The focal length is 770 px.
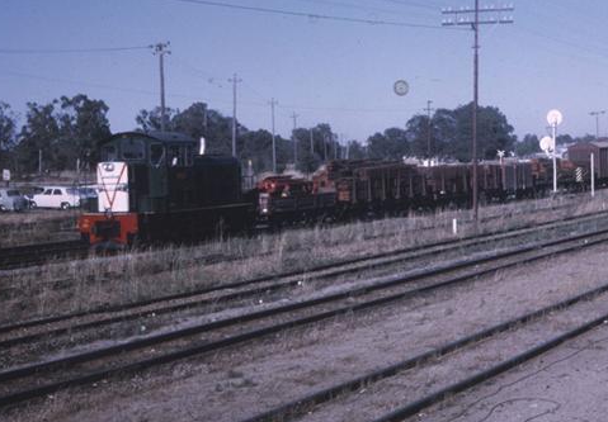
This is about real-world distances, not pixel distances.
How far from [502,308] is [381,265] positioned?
576 centimetres

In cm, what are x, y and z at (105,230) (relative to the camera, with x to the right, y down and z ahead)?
(-506, 47, 2036)

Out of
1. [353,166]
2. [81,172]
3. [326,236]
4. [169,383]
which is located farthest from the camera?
[81,172]

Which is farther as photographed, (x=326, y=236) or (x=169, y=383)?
(x=326, y=236)

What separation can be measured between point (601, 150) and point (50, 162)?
4891 cm

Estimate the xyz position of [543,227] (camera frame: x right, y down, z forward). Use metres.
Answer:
(8.36, 0.59, 26.20)

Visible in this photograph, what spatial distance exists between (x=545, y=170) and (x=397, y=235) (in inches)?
875

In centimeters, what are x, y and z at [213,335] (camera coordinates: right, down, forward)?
(-128, 178, 1134)

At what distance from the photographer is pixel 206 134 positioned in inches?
2749

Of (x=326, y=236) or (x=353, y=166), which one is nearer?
(x=326, y=236)

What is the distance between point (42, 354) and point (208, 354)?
2.23 m

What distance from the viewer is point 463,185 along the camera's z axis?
121ft

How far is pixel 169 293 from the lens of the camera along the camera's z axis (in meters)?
15.4

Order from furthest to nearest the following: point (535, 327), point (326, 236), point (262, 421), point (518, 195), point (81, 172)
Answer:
point (81, 172) → point (518, 195) → point (326, 236) → point (535, 327) → point (262, 421)

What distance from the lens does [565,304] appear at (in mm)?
12326

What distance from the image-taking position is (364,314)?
12606mm

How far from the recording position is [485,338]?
1038cm

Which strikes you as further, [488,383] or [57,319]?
[57,319]

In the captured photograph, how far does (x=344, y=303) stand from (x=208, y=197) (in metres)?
10.2

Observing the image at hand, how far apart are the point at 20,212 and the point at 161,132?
21.0m

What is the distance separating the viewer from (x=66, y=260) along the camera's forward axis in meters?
19.7

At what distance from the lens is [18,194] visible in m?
42.2

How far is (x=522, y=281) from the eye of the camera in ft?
49.7
